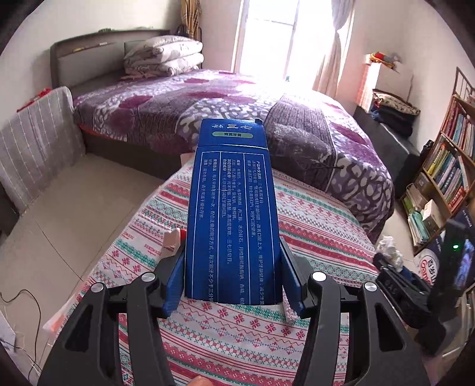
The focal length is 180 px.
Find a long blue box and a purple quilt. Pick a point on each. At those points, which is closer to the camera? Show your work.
Long blue box: pixel (233, 263), depth ≈ 9.7 cm
Purple quilt: pixel (315, 142), depth ≈ 53.0 cm
Comparison: 9.7 < 53.0
Answer: long blue box
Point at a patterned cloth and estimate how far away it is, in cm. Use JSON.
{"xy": [226, 343], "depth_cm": 21.5}
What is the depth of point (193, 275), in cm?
9.3
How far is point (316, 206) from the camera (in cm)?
44.5
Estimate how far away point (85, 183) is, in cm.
74.5
